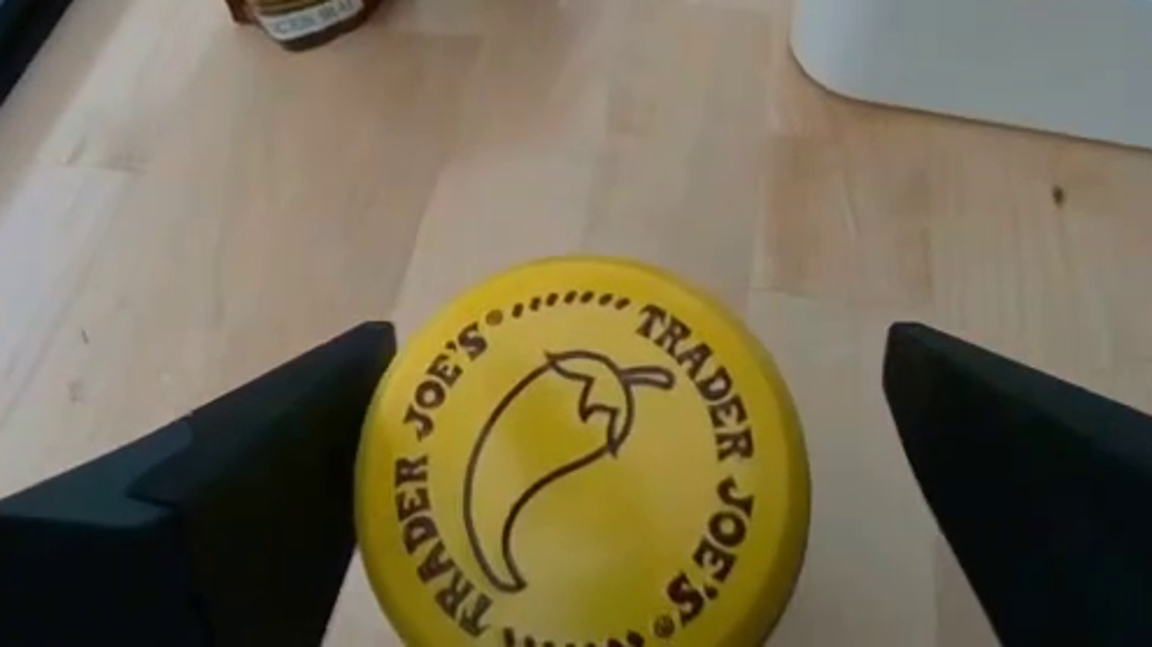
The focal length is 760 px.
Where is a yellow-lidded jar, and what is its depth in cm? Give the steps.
Location: (582, 450)
Edge pixels: (357, 451), (806, 451)
Size in pixels = 806 - 357 = 449 px
True size ≈ 4.6 cm
Depth = focal length * true size / size in pixels = 760 * 4.6 / 449 = 7.8 cm
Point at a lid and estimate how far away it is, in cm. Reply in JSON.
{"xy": [517, 345], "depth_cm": 8.0}
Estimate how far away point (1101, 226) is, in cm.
20.0
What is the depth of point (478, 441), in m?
0.08
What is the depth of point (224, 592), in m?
0.06
